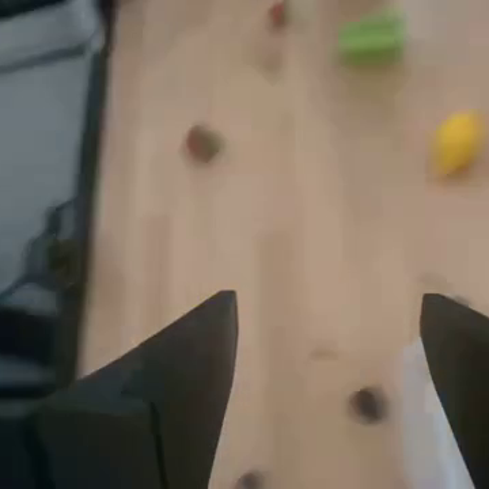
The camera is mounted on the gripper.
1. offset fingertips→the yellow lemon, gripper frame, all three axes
The hand-frame displacement from the fingertips to the yellow lemon is 14.6 cm to the right, 0.0 cm up and 34.0 cm forward.
